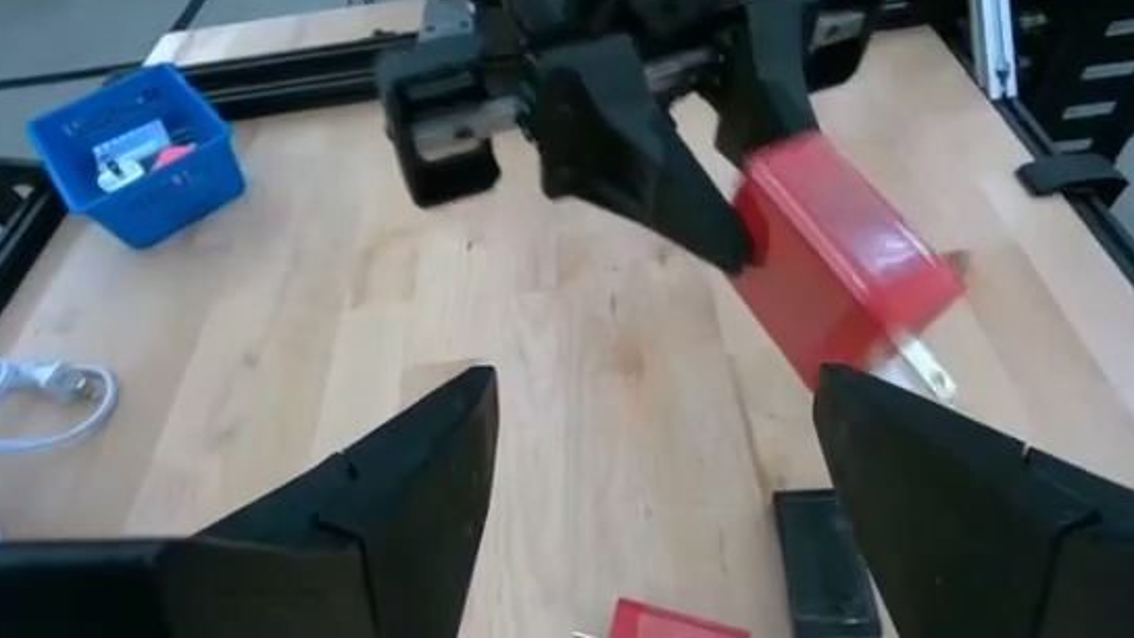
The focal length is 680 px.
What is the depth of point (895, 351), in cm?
15.4
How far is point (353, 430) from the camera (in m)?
0.374
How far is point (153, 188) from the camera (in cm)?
46.7
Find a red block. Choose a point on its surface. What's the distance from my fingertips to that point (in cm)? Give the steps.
Where the fingertips would meet: at (653, 387), depth ≈ 11.0 cm
Red block: at (847, 284), depth ≈ 15.5 cm
Ahead = object depth − fingertip depth = 15.5 − 11.0 = 4.5 cm
Right of the fingertips ≈ 4.9 cm
Down from the fingertips ≈ -1.6 cm
Distance = √(ahead² + right² + down²) = √(4.5² + 4.9² + (-1.6)²) = 6.8 cm
